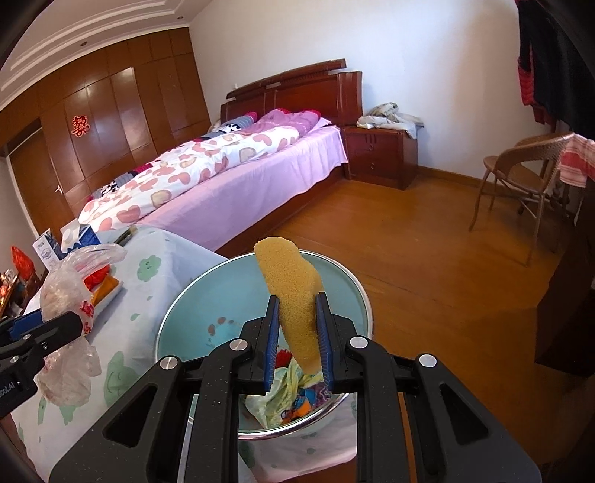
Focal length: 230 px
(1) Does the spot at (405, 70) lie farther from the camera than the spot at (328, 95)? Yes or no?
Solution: No
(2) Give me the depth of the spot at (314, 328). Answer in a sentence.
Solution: The depth is 11.1 centimetres.
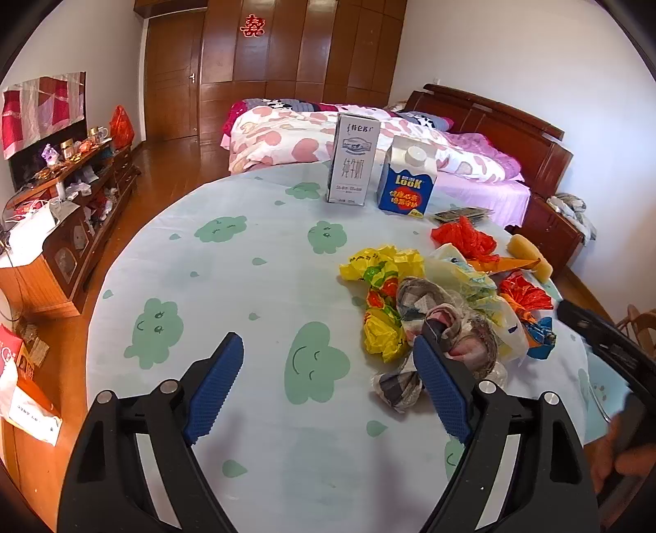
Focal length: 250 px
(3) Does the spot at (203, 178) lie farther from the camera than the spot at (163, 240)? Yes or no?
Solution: Yes
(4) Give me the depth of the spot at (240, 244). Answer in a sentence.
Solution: The depth is 25.2 centimetres.
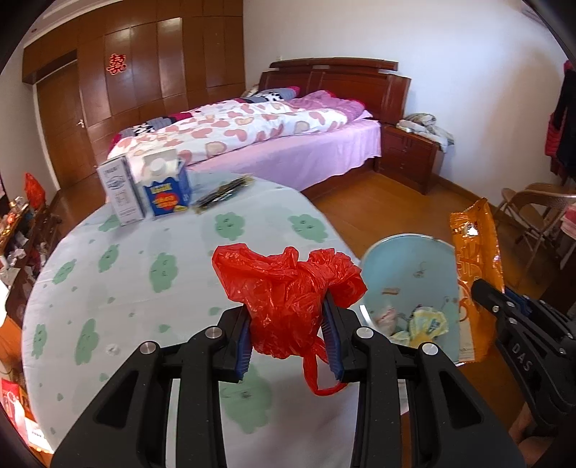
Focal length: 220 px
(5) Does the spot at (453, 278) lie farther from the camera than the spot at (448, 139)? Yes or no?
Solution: No
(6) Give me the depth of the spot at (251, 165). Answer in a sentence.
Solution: The depth is 101.3 centimetres.
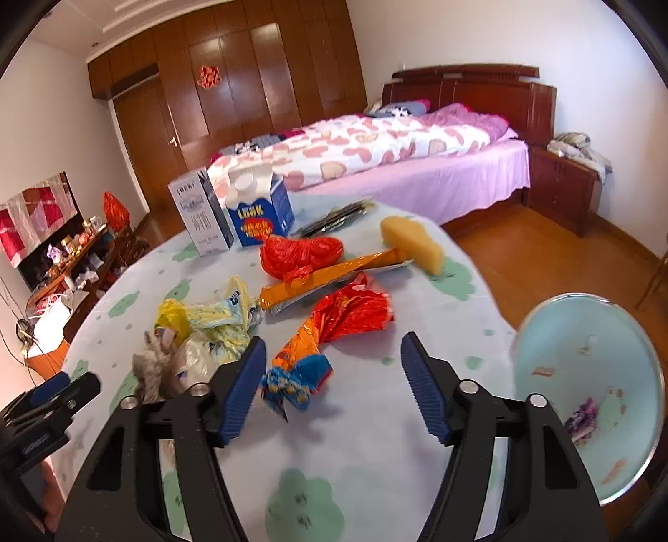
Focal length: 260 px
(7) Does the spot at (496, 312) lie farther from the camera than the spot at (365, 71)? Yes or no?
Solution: No
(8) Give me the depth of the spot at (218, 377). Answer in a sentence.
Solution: The depth is 8.4 centimetres.
